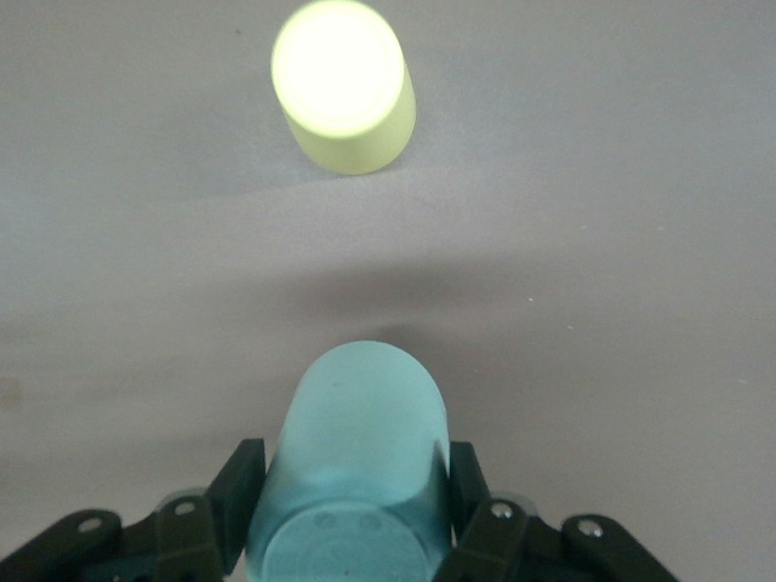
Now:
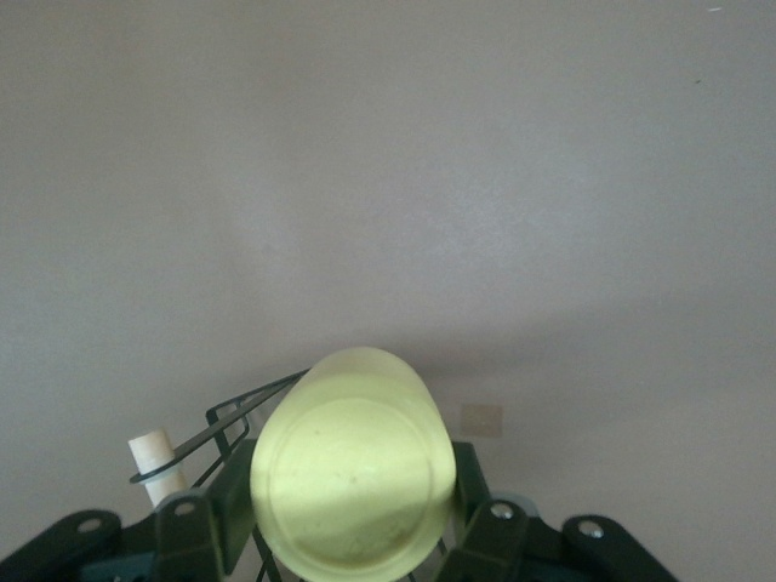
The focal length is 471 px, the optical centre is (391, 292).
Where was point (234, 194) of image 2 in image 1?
out of view
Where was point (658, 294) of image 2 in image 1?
[182, 281]
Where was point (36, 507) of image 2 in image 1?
out of view
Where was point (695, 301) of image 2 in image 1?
[220, 293]
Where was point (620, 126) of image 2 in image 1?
[146, 80]
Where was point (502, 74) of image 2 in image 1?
out of view
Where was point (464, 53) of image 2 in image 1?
out of view
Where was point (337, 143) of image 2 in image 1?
out of view
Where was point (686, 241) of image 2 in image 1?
[214, 226]
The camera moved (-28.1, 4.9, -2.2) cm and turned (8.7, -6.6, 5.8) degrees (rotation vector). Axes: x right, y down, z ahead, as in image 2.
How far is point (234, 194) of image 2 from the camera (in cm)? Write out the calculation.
In image 1: out of view, so can't triangulate
Depth: about 35.4 cm
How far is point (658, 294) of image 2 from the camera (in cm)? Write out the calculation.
In image 1: (182, 281)
Lens distortion: small
Corrected for the turn = (182, 281) rotated by (-8.7, 6.6, -5.8) degrees = (246, 370)
Disparity in x = 246 - 658 = -412 px
Pixels from centre = 246 - 391 = -145 px
Depth = (focal length * move right - pixels from centre * move ahead) / disparity = (471 * (-28.1) - (-145) * (-2.2)) / (-412) = (-13235.1 - 319) / (-412) = -13554.1 / (-412) = 32.9 cm
